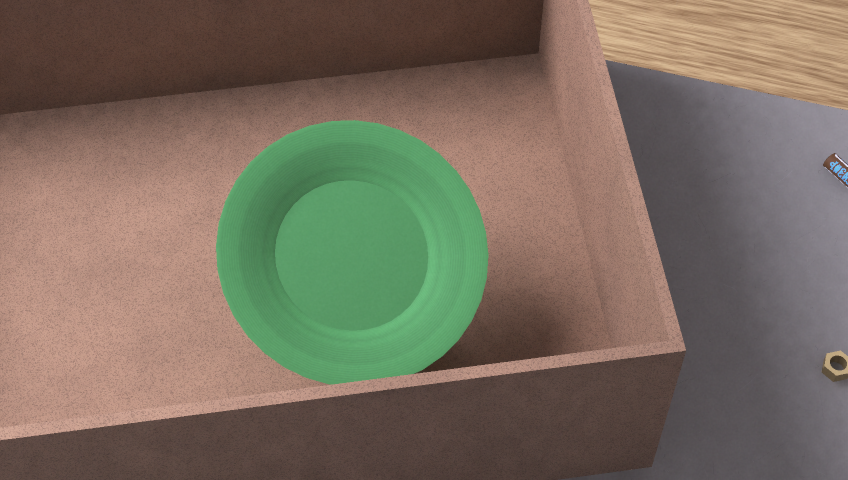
In this image, the depth of the nut @ (832, 371) is roughly 1.09 metres.
The plate @ (352, 252) is at a depth of 1.04 metres.
As for the spot at (476, 433) and the spot at (75, 129), the farther away is the spot at (75, 129).
